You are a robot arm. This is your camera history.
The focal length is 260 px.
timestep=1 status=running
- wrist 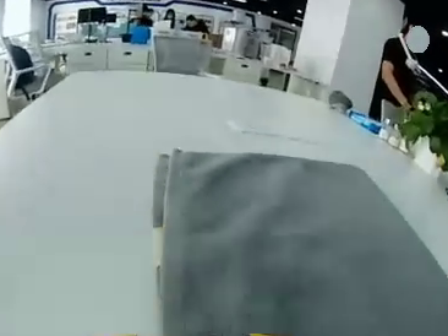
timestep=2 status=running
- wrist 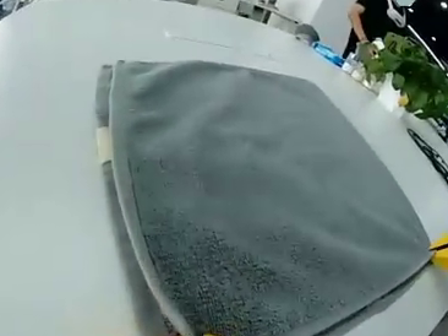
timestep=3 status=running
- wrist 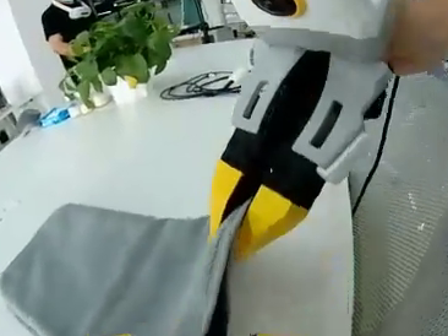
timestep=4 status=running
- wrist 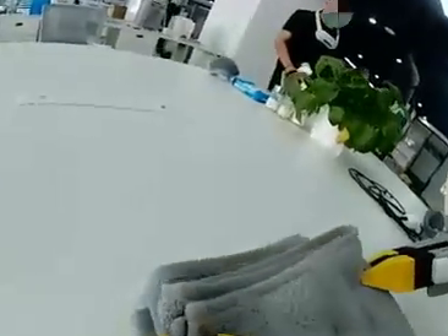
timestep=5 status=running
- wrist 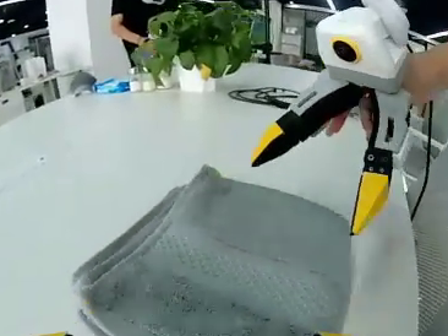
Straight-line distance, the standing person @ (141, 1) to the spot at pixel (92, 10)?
186.9 centimetres
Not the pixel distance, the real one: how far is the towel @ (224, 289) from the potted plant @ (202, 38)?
68.0 centimetres
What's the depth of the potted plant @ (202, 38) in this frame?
67.3 centimetres
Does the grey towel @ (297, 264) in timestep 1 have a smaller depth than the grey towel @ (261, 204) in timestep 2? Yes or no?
no
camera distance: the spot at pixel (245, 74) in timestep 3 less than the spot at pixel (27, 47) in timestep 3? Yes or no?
yes
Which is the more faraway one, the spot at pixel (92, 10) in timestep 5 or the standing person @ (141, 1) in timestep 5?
the spot at pixel (92, 10) in timestep 5
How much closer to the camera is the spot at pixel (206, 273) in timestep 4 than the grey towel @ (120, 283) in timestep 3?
7.3 centimetres
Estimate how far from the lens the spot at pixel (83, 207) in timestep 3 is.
33.2 centimetres
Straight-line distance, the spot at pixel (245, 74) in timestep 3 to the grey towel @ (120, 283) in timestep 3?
59.8 centimetres
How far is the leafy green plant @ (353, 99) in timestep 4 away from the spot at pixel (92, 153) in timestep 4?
65.5 centimetres
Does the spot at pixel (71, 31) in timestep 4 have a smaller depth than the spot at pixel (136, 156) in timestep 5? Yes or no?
no
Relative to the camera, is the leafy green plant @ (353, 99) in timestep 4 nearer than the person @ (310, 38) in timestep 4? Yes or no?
yes
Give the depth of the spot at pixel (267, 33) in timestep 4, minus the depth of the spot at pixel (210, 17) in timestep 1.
-279.9 centimetres
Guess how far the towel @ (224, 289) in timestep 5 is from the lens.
17.3 centimetres
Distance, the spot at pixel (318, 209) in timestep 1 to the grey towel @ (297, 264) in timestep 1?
11.0 centimetres
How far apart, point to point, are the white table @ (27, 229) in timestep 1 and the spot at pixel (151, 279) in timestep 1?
12.8 centimetres
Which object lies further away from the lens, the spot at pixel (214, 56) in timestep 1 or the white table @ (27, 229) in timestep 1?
the spot at pixel (214, 56) in timestep 1
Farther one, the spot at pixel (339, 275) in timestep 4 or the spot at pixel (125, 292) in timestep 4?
the spot at pixel (339, 275) in timestep 4
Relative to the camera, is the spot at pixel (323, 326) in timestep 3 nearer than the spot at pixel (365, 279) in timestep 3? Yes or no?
yes
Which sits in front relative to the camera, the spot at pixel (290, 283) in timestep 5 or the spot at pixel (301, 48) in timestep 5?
the spot at pixel (290, 283) in timestep 5
